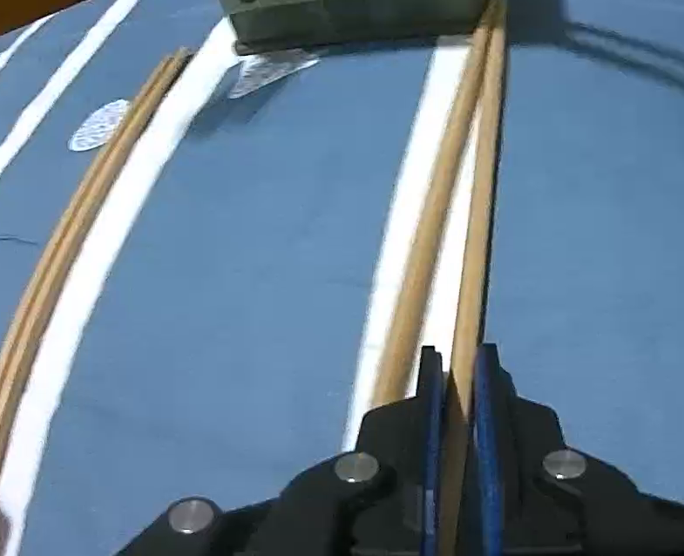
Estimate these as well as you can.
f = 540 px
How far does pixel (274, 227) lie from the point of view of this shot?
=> Roughly 18.0 centimetres from the viewpoint.
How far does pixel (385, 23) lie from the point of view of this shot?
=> Roughly 22.6 centimetres from the viewpoint.
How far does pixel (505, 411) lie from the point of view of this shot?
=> Roughly 9.5 centimetres from the viewpoint.
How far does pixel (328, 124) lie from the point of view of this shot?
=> Roughly 20.3 centimetres from the viewpoint.
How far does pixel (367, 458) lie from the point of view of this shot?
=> Roughly 8.4 centimetres from the viewpoint.
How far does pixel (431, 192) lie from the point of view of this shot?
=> Roughly 16.8 centimetres from the viewpoint.
